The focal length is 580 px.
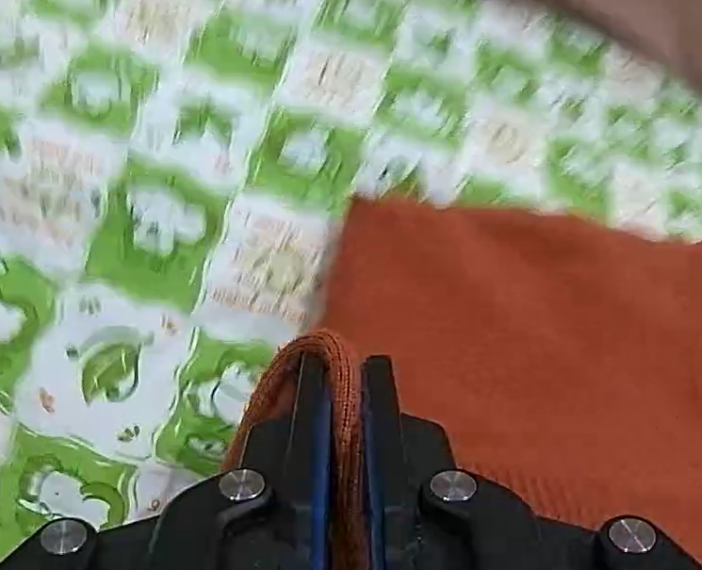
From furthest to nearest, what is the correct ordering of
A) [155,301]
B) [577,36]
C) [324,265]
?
[577,36]
[324,265]
[155,301]

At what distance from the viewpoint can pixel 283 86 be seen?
219 millimetres

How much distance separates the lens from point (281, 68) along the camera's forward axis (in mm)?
223

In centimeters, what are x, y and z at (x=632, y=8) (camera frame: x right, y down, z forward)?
(16.8, -15.8, 28.6)

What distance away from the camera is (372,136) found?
223 millimetres

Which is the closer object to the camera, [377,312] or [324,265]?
[377,312]

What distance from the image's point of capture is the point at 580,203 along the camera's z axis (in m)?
0.25

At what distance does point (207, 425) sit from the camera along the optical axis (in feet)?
0.52

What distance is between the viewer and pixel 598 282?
188mm

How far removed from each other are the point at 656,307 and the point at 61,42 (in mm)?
250

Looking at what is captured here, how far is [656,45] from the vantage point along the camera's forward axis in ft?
0.99

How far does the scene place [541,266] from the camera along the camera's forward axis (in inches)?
7.21

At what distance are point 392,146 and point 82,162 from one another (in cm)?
11.7

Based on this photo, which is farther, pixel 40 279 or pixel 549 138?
pixel 549 138

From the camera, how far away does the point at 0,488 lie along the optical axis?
130mm

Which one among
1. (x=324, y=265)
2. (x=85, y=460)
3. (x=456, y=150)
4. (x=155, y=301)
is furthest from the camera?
(x=456, y=150)

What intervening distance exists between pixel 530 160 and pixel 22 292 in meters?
0.21

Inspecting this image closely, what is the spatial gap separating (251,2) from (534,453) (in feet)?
0.71

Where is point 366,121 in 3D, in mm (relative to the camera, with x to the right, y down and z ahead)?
(6, -65, 225)

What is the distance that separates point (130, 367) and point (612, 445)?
145mm

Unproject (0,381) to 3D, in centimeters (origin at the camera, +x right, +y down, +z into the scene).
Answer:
(-10.0, 3.0, 14.4)

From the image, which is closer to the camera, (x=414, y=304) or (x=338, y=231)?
(x=414, y=304)

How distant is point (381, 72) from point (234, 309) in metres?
0.13
